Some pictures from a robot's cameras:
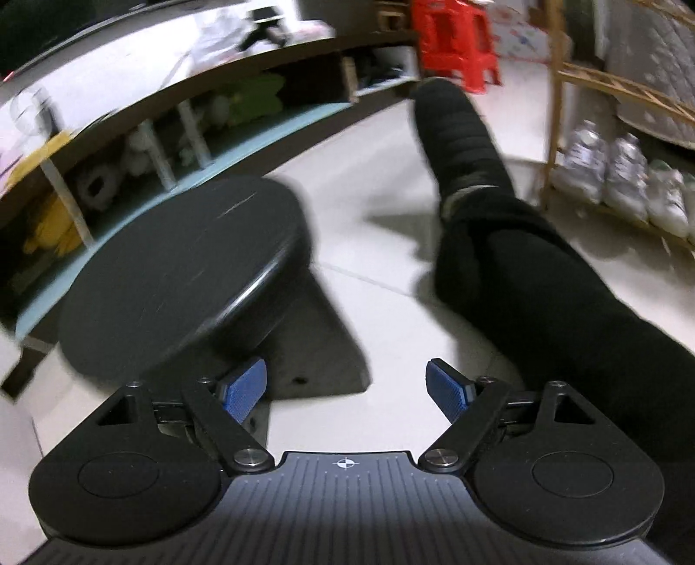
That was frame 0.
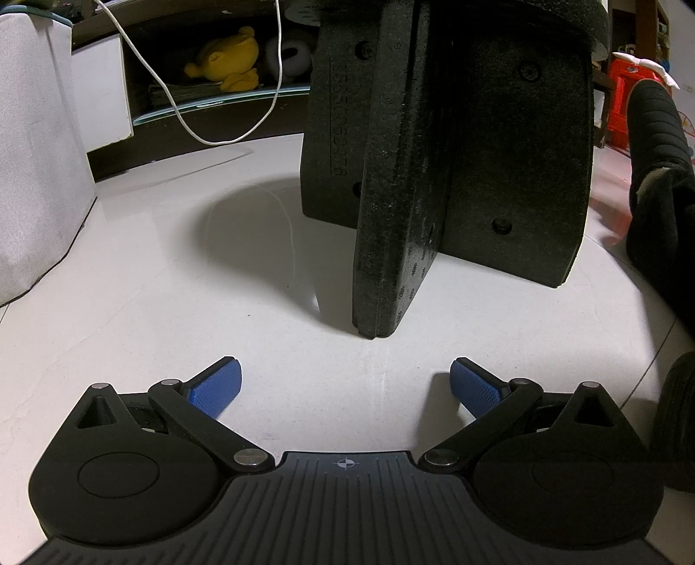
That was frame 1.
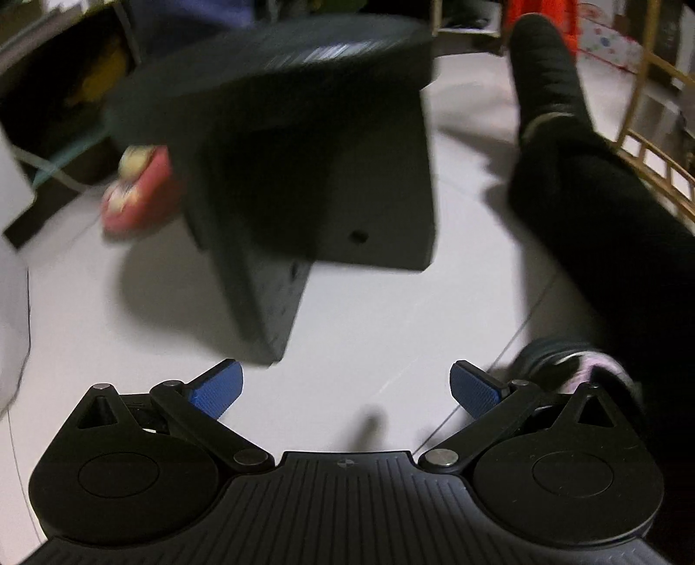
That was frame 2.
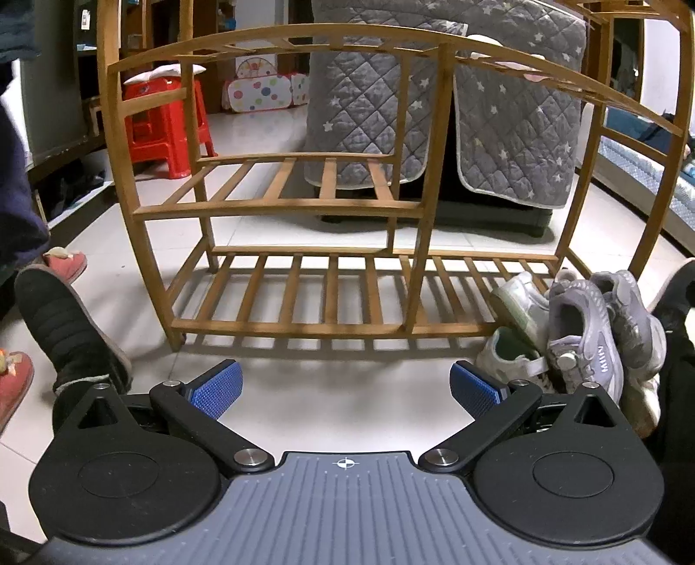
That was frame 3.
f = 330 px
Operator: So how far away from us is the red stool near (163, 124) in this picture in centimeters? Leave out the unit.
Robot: 108.8
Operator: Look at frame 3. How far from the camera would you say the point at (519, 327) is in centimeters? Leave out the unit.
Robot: 40.6
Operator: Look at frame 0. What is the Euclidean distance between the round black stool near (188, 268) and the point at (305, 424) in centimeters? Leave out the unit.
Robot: 19.6
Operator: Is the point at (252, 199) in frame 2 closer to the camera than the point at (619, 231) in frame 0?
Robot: Yes
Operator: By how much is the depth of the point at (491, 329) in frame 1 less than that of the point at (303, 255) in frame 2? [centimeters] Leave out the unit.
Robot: 7.5
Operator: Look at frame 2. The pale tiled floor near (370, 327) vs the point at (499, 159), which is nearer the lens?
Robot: pale tiled floor near (370, 327)
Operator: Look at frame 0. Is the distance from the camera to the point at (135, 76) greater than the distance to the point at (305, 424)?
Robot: Yes
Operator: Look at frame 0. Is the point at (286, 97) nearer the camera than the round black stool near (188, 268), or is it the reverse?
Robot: round black stool near (188, 268)
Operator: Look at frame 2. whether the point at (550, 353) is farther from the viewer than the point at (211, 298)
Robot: No
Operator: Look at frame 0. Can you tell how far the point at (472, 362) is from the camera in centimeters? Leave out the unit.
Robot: 30.4
